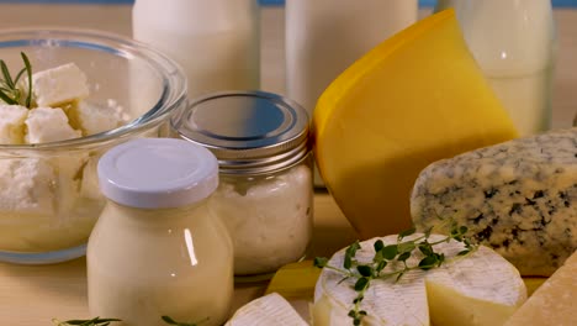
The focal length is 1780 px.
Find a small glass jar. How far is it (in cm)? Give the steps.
Pixel: (258, 175)
Endpoints: (233, 94), (282, 264)
Size in pixels = √((282 - 233)² + (264 - 94)²) = 177 px
True size ≈ 9.3 cm
Depth = focal length × true size / size in pixels = 1780 × 9.3 / 177 = 93.5 cm
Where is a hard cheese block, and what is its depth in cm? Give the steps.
Pixel: (402, 121)
Endpoints: (338, 203), (464, 42)
Size in pixels = √((464 - 338)² + (203 - 42)²) = 204 px
True size ≈ 11.0 cm
Depth = focal length × true size / size in pixels = 1780 × 11.0 / 204 = 96.0 cm
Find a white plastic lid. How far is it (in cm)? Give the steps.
Pixel: (158, 173)
Endpoints: (99, 174), (217, 172)
Size in pixels = √((217 - 99)² + (174 - 172)²) = 118 px
True size ≈ 5.8 cm
Depth = focal length × true size / size in pixels = 1780 × 5.8 / 118 = 87.5 cm
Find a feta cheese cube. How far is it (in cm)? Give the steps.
Pixel: (57, 85)
Endpoints: (24, 90), (86, 82)
Size in pixels = √((86 - 24)² + (90 - 82)²) = 63 px
True size ≈ 3.4 cm
Depth = focal length × true size / size in pixels = 1780 × 3.4 / 63 = 96.1 cm
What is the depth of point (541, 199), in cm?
91.9
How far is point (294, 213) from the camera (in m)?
0.941
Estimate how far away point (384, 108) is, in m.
0.954
